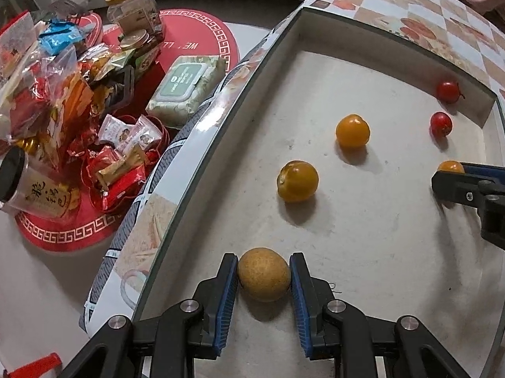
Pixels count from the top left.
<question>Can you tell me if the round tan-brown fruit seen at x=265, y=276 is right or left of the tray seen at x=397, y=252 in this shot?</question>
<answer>Left.</answer>
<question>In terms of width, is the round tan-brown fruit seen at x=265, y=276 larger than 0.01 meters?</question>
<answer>Yes.</answer>
